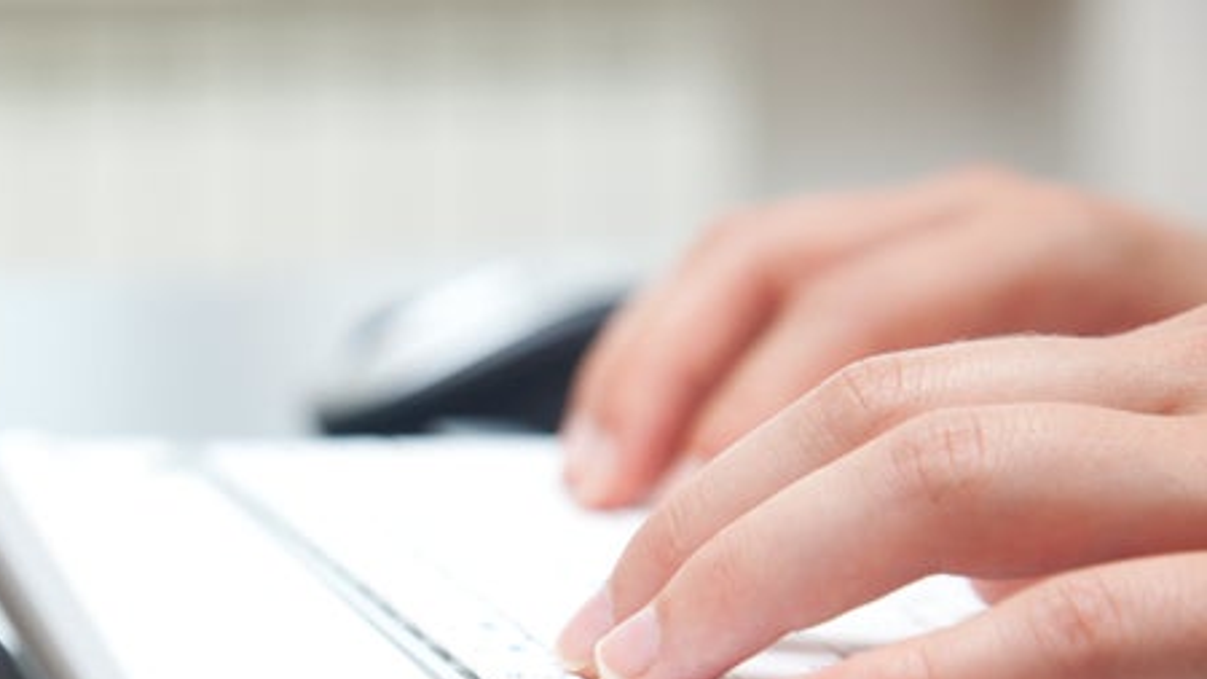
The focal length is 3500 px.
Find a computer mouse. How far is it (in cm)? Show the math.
Location: (465, 355)
Edges: (315, 401), (620, 301)
Apparent size = sqrt((620 - 315)^2 + (401 - 301)^2) = 321 px
Actual size: about 7.1 cm
Depth = focal length * actual size / apparent size = 3500 * 7.1 / 321 = 77.4 cm
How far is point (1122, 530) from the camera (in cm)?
41.6
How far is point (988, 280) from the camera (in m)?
0.643
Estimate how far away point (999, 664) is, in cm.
38.8
